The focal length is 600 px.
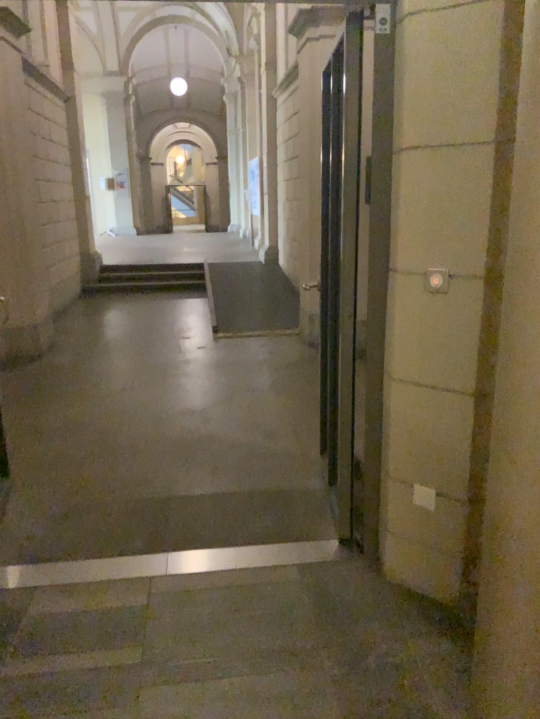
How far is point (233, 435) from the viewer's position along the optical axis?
3.92 m

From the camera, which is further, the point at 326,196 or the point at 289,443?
the point at 289,443

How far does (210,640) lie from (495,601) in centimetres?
100

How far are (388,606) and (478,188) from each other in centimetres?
152

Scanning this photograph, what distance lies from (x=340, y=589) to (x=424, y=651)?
41 centimetres

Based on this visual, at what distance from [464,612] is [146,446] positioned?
7.19ft

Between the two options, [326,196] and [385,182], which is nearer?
[385,182]

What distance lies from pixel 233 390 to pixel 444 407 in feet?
9.28

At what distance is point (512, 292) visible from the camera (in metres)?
1.68

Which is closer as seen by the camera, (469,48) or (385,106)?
(469,48)

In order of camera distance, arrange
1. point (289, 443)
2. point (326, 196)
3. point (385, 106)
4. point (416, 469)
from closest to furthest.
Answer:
point (385, 106) < point (416, 469) < point (326, 196) < point (289, 443)

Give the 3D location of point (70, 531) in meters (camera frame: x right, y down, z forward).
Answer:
(-0.92, 0.83, 2.78)

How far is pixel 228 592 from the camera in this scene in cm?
233

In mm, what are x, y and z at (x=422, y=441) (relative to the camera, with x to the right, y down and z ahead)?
(557, 326, 2182)

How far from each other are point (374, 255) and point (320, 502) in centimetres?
138

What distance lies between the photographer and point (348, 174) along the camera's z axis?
227cm

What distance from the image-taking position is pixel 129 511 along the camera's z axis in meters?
2.94

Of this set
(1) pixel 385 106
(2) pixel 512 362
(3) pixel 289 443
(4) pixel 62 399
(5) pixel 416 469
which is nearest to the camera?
(2) pixel 512 362

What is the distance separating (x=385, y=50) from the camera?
2.03 metres

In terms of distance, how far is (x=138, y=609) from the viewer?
224 centimetres

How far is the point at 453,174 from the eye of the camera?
1915 millimetres

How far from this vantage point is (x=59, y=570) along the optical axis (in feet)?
8.11

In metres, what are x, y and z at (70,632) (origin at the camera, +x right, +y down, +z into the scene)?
(-0.71, 1.00, 2.14)
